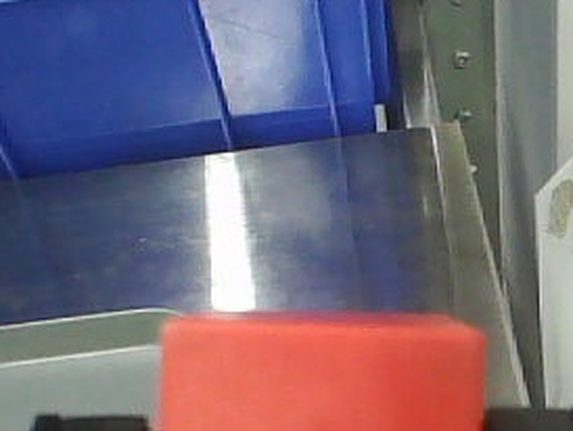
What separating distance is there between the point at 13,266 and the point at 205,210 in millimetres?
104

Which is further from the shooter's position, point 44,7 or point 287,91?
point 287,91

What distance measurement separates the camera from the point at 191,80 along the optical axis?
57.4 centimetres

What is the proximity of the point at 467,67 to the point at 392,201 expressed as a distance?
0.204 metres

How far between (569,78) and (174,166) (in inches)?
14.32

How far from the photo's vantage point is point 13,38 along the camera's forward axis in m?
0.552

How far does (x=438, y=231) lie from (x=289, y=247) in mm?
75

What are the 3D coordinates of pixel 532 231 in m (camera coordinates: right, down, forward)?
(0.220, 0.014, 0.923)

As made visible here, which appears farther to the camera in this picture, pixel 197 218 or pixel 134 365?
pixel 197 218

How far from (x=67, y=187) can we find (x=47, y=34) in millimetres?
93

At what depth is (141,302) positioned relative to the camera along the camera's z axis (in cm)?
50.8

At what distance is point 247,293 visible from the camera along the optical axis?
49.9cm

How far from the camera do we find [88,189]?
593mm

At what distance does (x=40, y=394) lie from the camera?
0.462 m

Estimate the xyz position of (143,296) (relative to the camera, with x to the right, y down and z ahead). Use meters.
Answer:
(-0.071, 0.040, 0.512)

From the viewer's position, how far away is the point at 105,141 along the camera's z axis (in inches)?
23.91

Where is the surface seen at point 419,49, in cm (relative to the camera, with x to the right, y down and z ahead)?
(8.3, -10.4, 64.5)

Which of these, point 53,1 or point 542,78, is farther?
point 542,78

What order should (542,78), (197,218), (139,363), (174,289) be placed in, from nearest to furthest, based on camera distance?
(139,363) < (174,289) < (197,218) < (542,78)

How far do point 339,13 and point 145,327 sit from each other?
19.4 cm

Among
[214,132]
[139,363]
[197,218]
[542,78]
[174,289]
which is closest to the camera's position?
[139,363]

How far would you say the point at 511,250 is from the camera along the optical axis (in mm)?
1015

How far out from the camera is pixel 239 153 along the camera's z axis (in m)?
0.595
